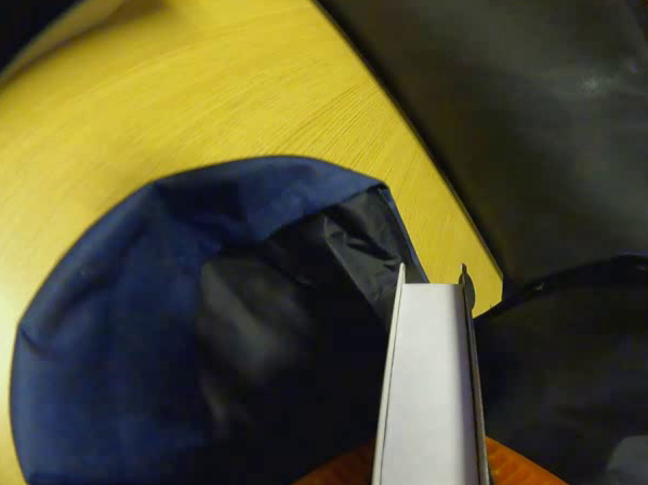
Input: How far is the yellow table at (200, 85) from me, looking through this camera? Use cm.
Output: 19.9 centimetres
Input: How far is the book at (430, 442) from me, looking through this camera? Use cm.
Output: 9.2 centimetres
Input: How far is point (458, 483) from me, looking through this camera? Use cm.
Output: 7.4 centimetres
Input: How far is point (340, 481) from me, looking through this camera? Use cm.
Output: 8.7 centimetres
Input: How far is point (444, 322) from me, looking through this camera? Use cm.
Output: 14.6 centimetres
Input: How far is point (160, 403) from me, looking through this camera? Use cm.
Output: 12.0 centimetres
